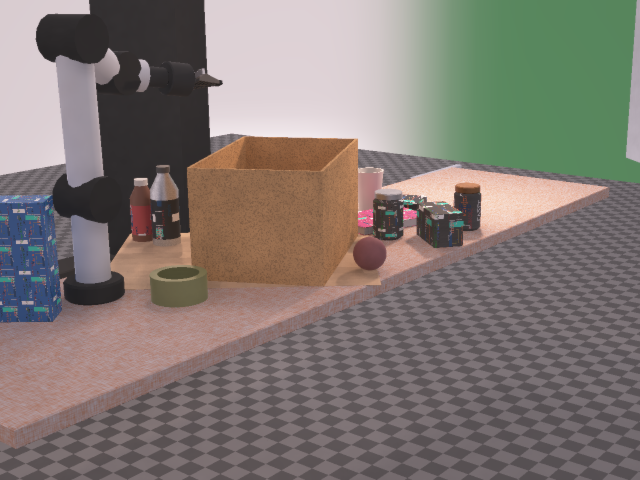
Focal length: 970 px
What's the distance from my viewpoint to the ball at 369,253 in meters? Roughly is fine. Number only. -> 1.9
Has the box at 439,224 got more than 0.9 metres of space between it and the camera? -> Yep.
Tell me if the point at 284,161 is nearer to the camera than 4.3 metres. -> Yep.
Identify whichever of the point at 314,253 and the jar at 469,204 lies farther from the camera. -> jar at 469,204
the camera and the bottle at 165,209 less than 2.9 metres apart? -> Yep.
